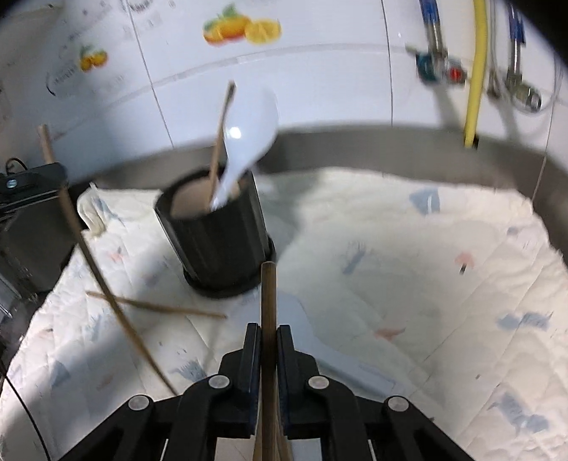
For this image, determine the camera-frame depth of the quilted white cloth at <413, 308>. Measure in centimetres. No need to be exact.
22 cm
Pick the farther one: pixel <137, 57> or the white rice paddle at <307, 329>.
pixel <137, 57>
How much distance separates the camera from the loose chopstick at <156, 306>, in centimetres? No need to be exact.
27 cm
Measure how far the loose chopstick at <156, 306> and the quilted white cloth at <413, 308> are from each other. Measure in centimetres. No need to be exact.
28 cm
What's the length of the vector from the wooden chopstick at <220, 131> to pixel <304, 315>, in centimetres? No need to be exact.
21 cm
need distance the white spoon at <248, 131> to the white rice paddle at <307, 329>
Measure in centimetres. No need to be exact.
20 cm
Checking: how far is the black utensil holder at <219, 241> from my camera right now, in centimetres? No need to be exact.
23 cm
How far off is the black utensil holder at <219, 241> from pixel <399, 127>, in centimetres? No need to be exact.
27 cm
